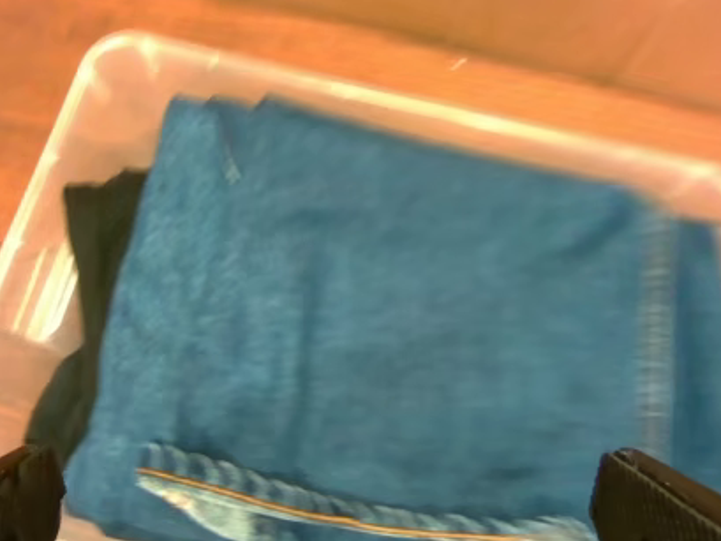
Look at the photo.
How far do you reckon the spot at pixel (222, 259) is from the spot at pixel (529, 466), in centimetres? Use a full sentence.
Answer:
A straight line from the spot at pixel (222, 259) to the spot at pixel (529, 466) would be 18.6 centimetres long.
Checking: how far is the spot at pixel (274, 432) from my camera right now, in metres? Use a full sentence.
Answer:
Relative to the camera, the spot at pixel (274, 432) sits at a depth of 0.271 metres.
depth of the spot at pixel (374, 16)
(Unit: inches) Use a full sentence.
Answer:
The spot at pixel (374, 16) is at a depth of 19.3 inches.
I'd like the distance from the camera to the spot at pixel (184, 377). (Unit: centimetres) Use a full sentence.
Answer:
Seen from the camera, the spot at pixel (184, 377) lies at a depth of 27.0 centimetres.
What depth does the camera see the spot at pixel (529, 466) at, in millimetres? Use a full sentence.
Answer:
Along the camera's viewing axis, the spot at pixel (529, 466) is 294 millimetres out.
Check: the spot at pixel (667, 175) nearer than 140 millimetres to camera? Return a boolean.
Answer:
false
